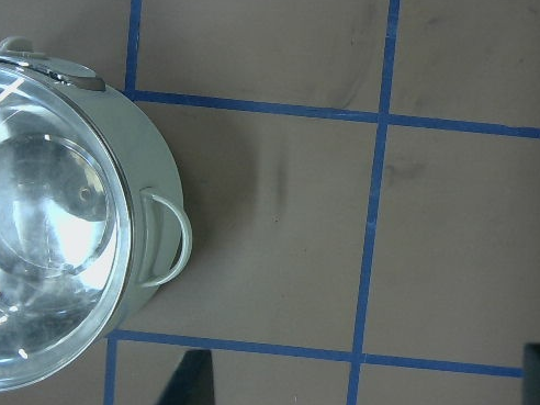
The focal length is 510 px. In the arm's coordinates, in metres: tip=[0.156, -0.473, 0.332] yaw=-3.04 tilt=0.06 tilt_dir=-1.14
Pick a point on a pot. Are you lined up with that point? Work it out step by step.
Pot: pixel (138, 202)
Where the gripper would land: (346, 216)
Error right in the picture: about -0.152 m
Error up in the picture: about 0.029 m
Picture right, in the arm's axes = (cos(yaw), sin(yaw)) = (cos(-3.04), sin(-3.04)) = (-0.995, -0.101)
Picture up, in the arm's axes = (-sin(yaw), cos(yaw)) = (0.101, -0.995)
Move = error right * picture right + error up * picture up = -0.152 * (-0.995, -0.101) + 0.029 * (0.101, -0.995) = (0.154, -0.014) m
Target = tip + move = (0.156, -0.473) + (0.154, -0.014) = (0.310, -0.487) m
Distance to move = sqrt(0.154^2 + (-0.014)^2) = 0.155 m
Lined up (within 0.02 m)? 0.155 >= 0.02, so no
